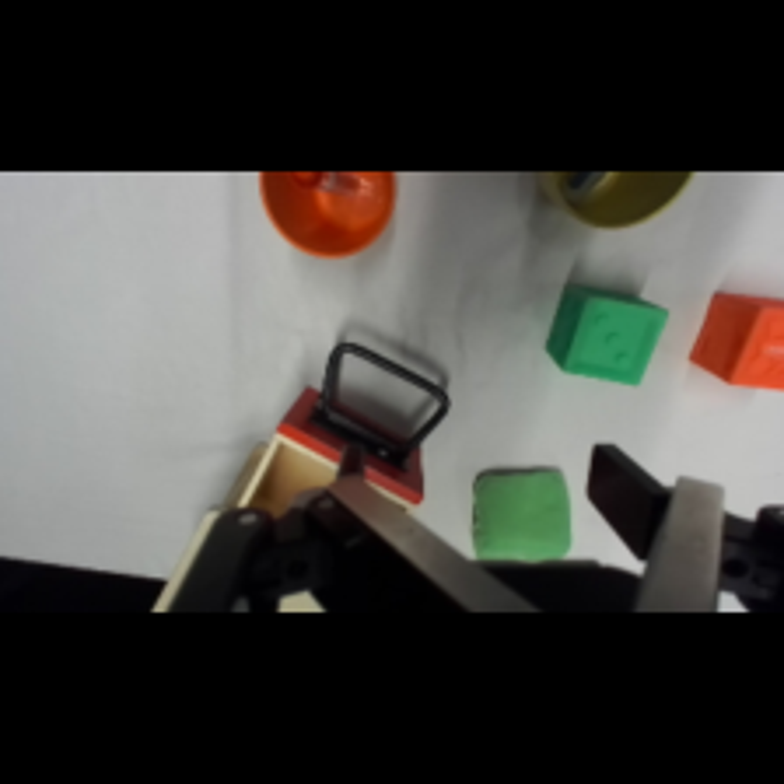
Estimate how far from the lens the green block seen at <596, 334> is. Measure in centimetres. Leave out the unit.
29.1
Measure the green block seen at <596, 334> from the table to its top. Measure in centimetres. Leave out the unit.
4.9
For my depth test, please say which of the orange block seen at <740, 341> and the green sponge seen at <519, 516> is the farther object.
green sponge
